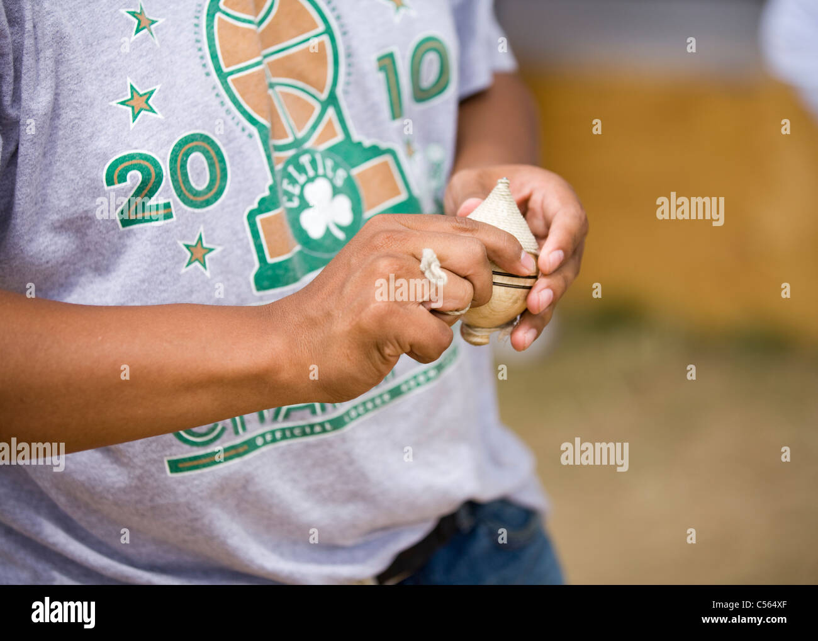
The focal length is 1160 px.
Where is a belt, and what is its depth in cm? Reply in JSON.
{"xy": [422, 548], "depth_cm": 70.1}
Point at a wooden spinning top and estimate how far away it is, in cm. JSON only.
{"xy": [501, 279], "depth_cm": 61.5}
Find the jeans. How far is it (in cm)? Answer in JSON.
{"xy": [491, 550], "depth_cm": 74.0}
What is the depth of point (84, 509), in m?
0.63
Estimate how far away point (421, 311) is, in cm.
55.7
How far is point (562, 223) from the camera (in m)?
0.64
